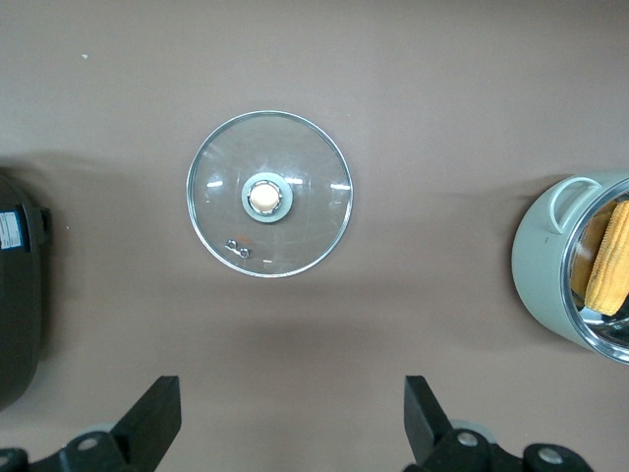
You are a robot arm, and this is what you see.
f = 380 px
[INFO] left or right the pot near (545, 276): Right.
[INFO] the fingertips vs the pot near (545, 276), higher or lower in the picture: Lower.
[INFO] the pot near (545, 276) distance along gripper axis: 312 millimeters.
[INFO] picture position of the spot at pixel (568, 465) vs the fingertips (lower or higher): Lower.
